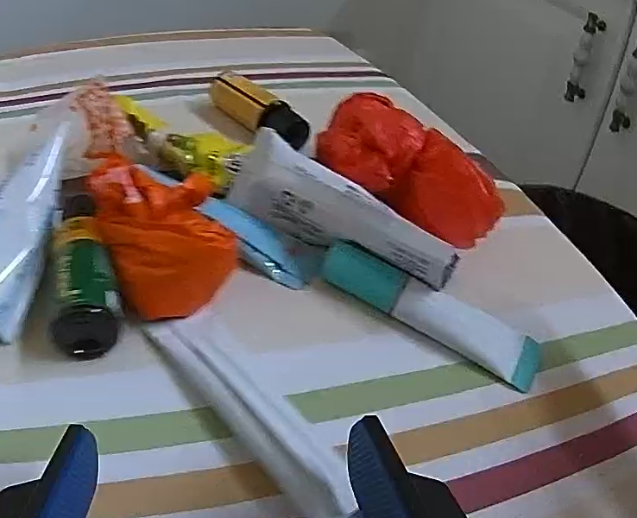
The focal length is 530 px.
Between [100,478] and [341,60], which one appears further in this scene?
[341,60]

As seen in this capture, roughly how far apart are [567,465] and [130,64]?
1.221ft

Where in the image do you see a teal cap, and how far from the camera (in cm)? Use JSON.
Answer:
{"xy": [364, 275], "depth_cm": 19.0}

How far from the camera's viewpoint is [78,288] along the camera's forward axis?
0.503 ft

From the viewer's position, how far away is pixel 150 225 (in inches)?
6.62

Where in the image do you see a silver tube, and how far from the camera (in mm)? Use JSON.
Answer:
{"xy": [2, 258], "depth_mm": 162}

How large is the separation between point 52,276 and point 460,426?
145 mm

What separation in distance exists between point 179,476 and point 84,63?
13.41 inches

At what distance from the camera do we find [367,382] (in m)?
0.169

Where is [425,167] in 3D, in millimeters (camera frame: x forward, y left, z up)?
(211, -44, 37)

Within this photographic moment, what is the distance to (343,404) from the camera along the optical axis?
0.528 ft

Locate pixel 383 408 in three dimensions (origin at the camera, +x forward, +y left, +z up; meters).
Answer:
(0.162, -0.021, -0.046)

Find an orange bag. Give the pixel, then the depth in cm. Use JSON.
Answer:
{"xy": [167, 253], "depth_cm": 16.6}

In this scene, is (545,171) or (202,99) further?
(545,171)

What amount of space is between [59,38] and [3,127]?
1.500ft

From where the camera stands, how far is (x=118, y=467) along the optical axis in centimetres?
13.2

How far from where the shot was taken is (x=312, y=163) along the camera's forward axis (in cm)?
21.2

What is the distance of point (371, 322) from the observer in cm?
19.0

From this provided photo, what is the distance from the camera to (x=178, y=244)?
0.545 ft

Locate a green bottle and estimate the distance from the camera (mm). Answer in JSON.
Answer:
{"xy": [83, 287], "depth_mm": 154}

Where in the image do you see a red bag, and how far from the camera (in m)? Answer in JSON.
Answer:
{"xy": [412, 177], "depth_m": 0.212}

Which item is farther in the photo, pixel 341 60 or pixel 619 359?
pixel 341 60
